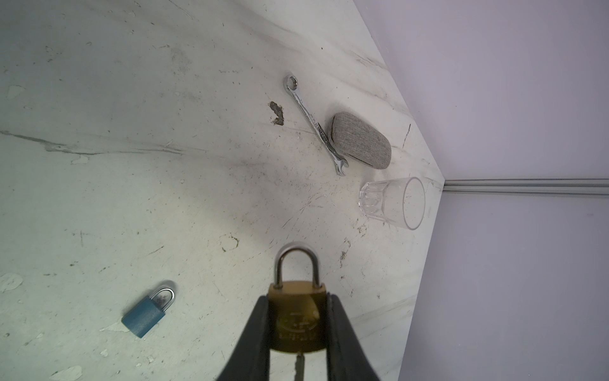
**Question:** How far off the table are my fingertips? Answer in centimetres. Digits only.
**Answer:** 17.8

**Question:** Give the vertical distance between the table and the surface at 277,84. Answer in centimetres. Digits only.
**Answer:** 0.0

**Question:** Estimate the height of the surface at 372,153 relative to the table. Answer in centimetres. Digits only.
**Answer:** 3.6

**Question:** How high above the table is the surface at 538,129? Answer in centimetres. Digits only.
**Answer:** 20.7

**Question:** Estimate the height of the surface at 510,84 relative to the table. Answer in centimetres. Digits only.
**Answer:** 17.7

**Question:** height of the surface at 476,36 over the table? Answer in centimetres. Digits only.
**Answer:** 14.6

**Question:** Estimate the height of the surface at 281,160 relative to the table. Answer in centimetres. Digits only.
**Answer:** 0.0

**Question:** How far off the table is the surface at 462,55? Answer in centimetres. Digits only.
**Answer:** 12.1

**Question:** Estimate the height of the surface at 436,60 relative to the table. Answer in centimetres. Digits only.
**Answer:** 8.1

